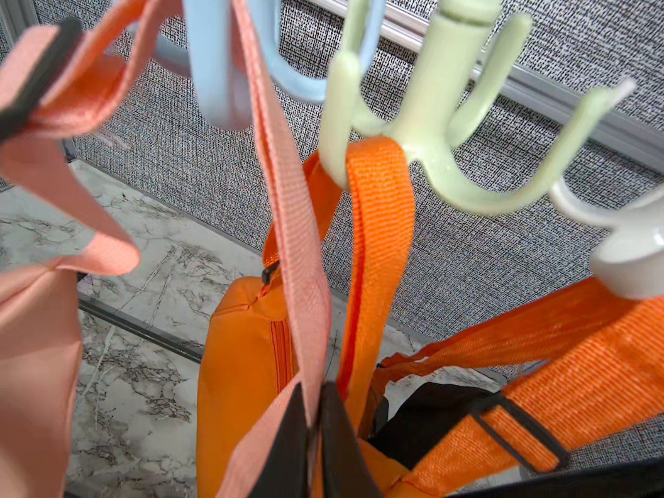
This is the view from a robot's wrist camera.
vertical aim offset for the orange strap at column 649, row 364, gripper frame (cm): 1.4 up
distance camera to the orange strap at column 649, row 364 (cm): 9.1
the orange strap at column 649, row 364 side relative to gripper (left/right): right
